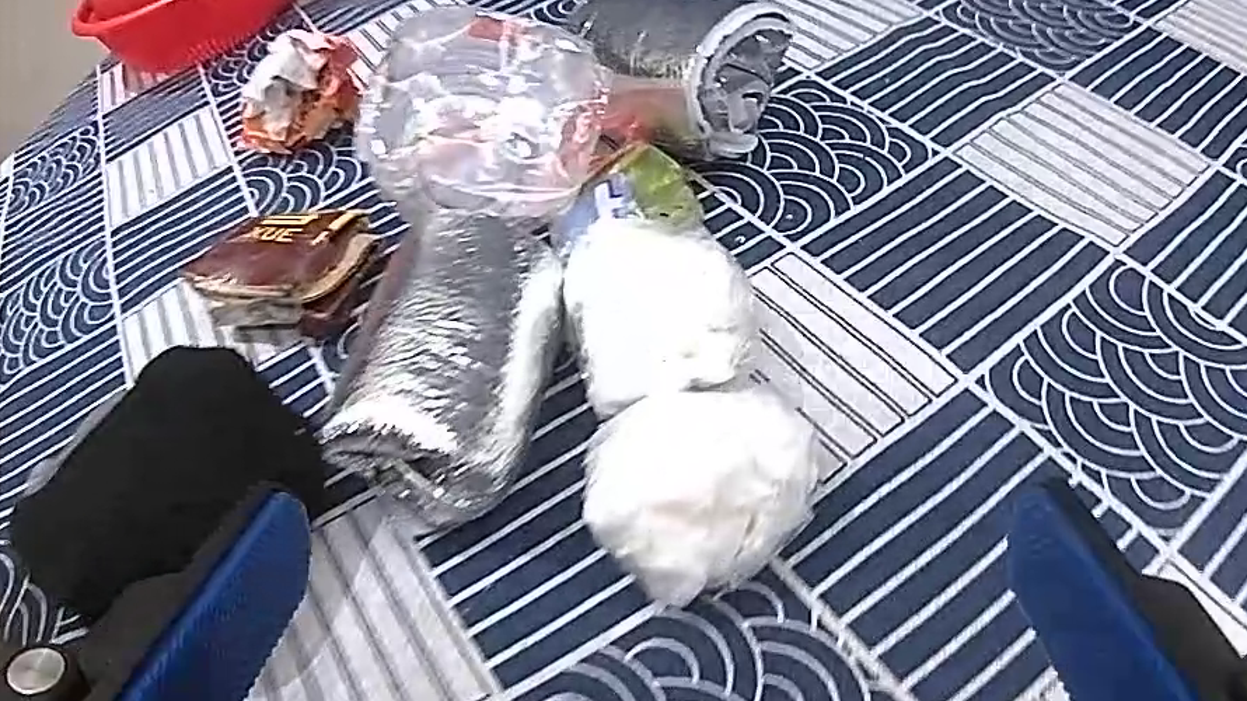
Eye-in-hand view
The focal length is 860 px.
Is a leftward sweep from the image centre the one that risks meeting the red basket at (196, 23)?
=> Yes.
Left or right: which direction should I push the red basket at (196, 23) to widen its gap from the photo's centre line?
=> Left.
